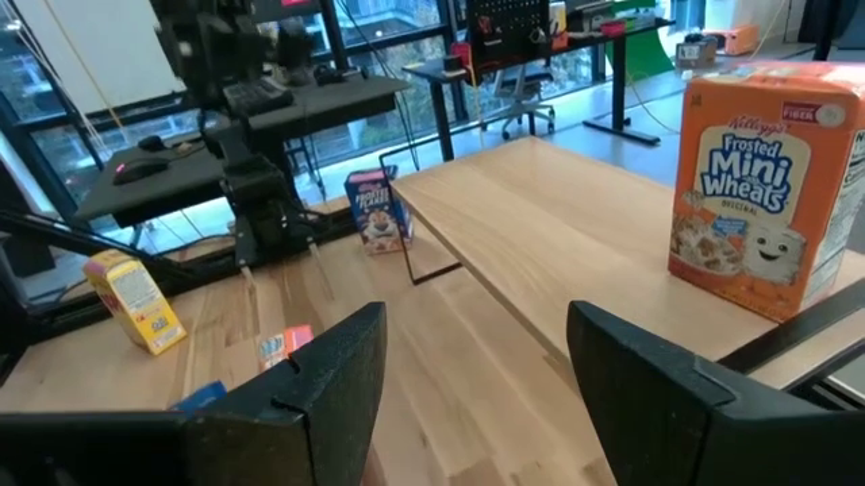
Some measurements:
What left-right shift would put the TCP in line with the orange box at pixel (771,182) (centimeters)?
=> 14.6 centimeters to the right.
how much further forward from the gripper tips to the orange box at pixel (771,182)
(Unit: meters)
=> 0.108 meters.
